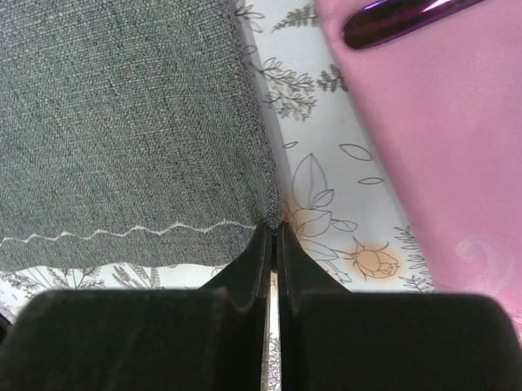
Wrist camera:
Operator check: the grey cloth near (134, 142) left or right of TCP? Left
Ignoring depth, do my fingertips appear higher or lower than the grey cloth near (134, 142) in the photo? Lower
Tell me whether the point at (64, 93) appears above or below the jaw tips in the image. Above
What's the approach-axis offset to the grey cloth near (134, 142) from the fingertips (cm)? 2.2 cm
